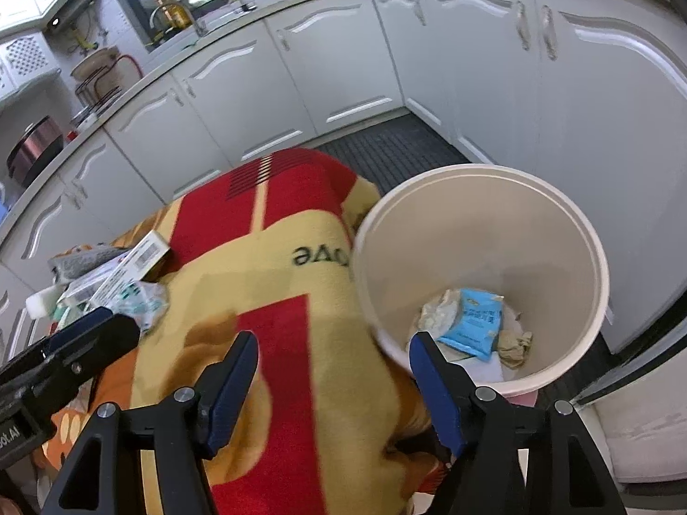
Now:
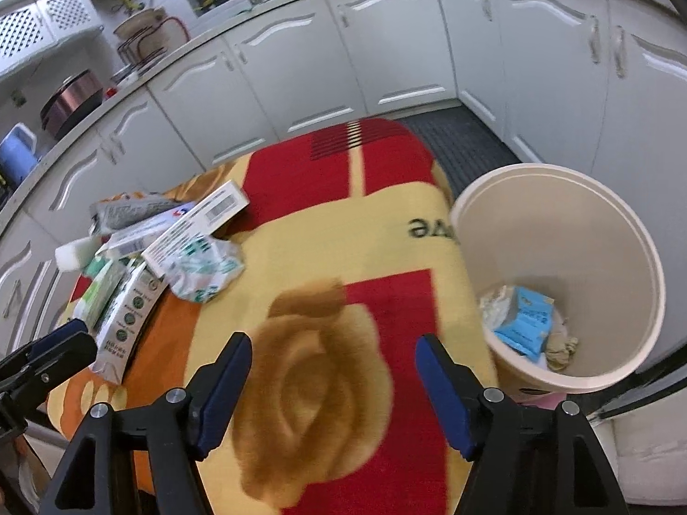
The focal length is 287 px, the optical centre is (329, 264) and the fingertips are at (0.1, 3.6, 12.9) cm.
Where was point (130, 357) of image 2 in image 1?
[92, 389]
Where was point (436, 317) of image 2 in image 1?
[309, 337]
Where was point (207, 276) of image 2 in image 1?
[140, 315]
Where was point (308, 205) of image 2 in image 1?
[219, 244]
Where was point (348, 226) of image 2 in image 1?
[246, 260]
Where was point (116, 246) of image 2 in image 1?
[73, 294]
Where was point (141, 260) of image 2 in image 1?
[92, 305]
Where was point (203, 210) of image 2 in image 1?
[133, 259]
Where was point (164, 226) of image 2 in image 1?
[109, 273]
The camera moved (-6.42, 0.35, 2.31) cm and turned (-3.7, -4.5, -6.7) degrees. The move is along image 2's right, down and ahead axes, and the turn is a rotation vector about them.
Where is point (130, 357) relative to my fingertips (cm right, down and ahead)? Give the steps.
Same point in image 1: (92, 389)
Lens distortion: too large to triangulate
Depth by eye ≈ 21.5 cm
Right of the camera ≈ -18.9 cm
Down from the camera ≈ 8.8 cm
Offset = (right, down, depth) - fingertips = (-18.9, 8.8, 21.5) - (0.1, 3.6, 12.9) = (-19.0, 5.2, 8.6) cm
Between the fingers? no
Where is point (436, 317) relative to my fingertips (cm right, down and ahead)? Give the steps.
Same point in image 1: (309, 337)
Lens distortion: small
Without the rotation = (309, 337) rotated by (3.7, 4.5, 6.7) degrees = (324, 316)
Shift in x = 324 - 436 = -112 px
Pixels from centre = 324 - 329 = -5 px
Depth = (focal length * move right - pixels from centre * move ahead) / shift = (287 * (-6.42) - (-5) * 2.31) / (-112) = (-1842.54 - (-11.55)) / (-112) = -1830.99 / (-112) = 16.3 cm
Right of the camera ≈ 6.5 cm
Down from the camera ≈ 3.2 cm
Offset = (right, down, depth) - fingertips = (6.5, 3.2, 16.3) - (0.1, 3.6, 12.9) = (6.4, -0.4, 3.4) cm
Between the fingers? no
